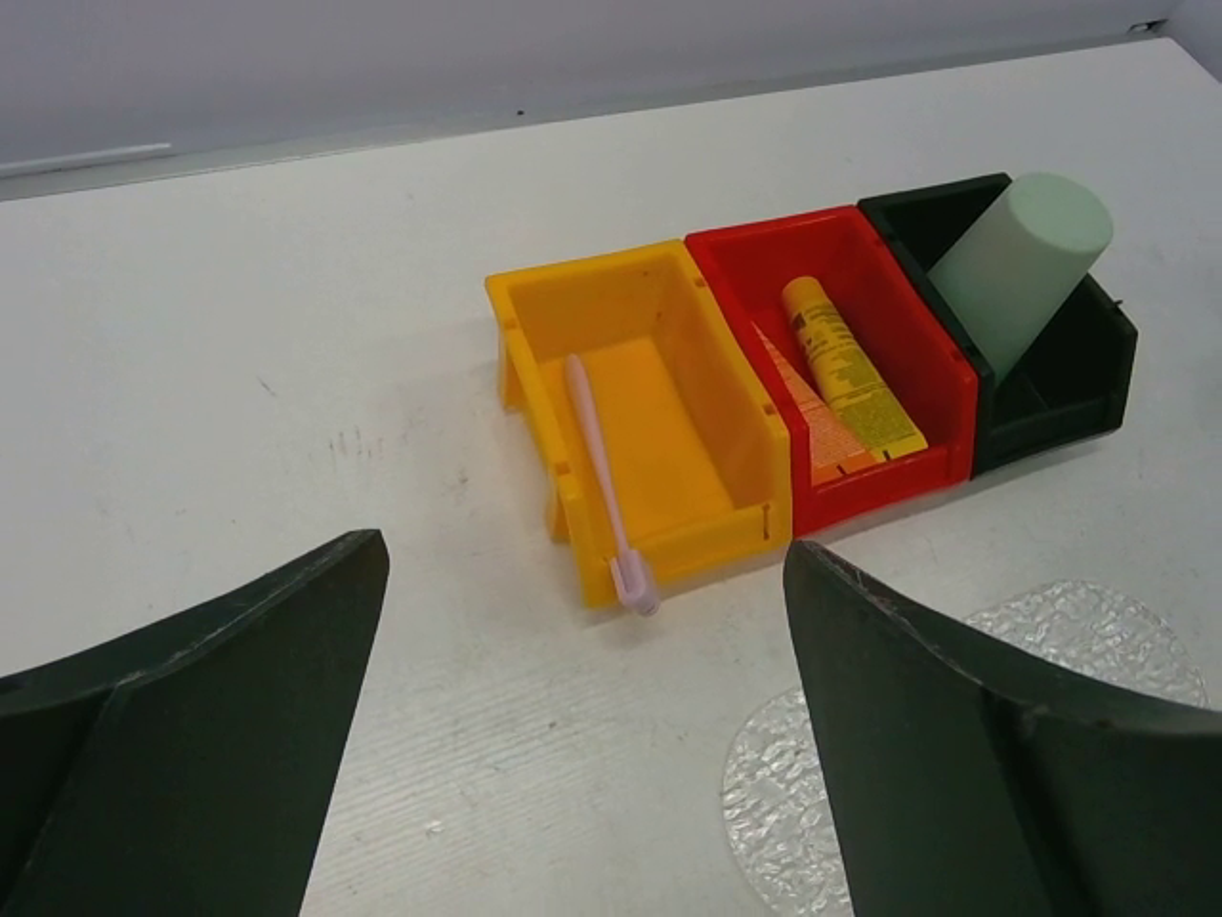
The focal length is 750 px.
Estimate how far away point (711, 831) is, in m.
0.360
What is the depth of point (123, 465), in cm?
41.2
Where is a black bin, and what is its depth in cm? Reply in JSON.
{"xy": [1062, 396], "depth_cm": 49.6}
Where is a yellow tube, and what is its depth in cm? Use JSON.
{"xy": [850, 383], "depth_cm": 44.7}
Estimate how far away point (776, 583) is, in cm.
42.5
